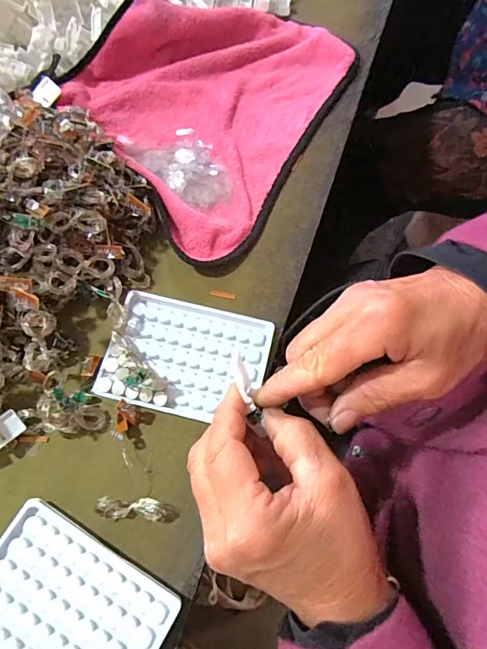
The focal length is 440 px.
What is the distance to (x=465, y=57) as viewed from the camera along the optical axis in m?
0.716

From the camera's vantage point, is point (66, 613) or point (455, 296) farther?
point (66, 613)

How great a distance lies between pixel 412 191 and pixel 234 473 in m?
0.660

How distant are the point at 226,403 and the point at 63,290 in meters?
0.178

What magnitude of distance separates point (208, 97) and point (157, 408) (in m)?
0.338

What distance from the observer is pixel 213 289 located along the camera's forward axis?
0.391m

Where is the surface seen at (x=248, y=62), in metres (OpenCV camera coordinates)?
(0.005, -0.298, 0.499)

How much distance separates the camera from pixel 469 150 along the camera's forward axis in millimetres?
682

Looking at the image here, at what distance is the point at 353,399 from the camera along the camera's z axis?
10.05 inches

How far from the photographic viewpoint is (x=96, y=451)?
33.7cm

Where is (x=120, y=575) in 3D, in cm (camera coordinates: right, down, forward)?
(-8.4, 17.1, 29.8)

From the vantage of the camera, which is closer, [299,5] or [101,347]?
[101,347]

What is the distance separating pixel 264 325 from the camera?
0.377 meters

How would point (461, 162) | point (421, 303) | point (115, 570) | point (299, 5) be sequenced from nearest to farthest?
point (421, 303)
point (115, 570)
point (299, 5)
point (461, 162)

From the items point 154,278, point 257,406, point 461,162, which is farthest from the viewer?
point 461,162

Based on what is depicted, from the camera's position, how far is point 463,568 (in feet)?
0.767

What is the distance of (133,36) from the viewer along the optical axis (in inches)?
17.50

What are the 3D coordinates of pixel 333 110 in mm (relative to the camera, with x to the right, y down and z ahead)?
(98, -236, 484)

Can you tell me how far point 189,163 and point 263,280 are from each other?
14.3cm

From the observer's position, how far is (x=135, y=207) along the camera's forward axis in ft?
1.243

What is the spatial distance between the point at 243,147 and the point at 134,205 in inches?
5.52

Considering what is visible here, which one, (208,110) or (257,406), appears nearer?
(257,406)

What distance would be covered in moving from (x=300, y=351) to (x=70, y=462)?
201mm
